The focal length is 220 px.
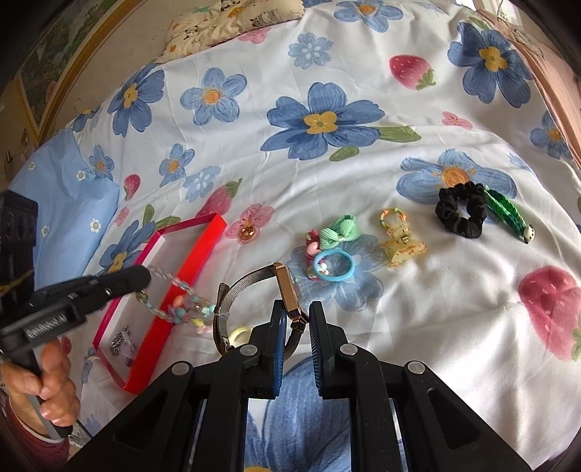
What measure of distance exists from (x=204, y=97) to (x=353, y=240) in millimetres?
533

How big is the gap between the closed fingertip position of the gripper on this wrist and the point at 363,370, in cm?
6.6

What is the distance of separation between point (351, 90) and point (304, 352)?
0.553 meters

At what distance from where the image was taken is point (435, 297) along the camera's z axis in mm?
161

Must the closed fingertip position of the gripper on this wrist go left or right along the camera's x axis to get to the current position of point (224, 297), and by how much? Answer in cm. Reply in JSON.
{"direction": "left", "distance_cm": 4.6}

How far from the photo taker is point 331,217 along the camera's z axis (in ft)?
0.884

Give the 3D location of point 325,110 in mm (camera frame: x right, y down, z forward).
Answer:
(74, -332, 461)

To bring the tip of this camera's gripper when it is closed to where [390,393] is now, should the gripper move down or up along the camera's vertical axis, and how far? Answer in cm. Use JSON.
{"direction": "down", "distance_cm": 1.7}

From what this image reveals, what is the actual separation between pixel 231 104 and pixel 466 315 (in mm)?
613

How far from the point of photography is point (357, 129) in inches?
15.73

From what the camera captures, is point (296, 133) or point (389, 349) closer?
point (389, 349)

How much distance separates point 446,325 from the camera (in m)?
0.137

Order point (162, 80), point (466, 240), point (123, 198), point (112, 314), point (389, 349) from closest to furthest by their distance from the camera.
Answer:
1. point (389, 349)
2. point (466, 240)
3. point (112, 314)
4. point (162, 80)
5. point (123, 198)

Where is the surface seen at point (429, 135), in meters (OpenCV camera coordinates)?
(0.252, -0.212, 0.322)

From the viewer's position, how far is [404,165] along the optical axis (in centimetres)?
29.0

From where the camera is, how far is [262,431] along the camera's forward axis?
12.6 cm

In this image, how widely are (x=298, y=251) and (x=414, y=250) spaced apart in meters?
0.127

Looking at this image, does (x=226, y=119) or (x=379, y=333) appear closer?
(x=379, y=333)

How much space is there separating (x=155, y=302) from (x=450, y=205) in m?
0.417

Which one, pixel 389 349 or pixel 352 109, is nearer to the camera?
pixel 389 349

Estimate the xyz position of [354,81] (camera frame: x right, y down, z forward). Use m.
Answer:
(0.146, -0.406, 0.416)

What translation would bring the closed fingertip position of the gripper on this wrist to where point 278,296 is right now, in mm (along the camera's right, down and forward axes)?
(-17, 11, 95)

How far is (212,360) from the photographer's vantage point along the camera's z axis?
19.1cm

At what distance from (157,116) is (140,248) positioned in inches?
15.19

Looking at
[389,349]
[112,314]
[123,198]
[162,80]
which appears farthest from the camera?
[123,198]

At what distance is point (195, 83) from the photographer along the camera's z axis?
429 millimetres

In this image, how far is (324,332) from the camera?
9.5 cm
